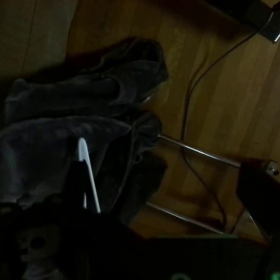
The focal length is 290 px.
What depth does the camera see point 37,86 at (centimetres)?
48.5 cm
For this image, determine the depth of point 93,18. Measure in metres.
1.066 m
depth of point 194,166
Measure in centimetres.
112.5 cm
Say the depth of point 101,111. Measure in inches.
29.7 in
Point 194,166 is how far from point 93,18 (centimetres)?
68.2 cm
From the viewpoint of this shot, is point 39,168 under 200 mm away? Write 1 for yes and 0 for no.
0
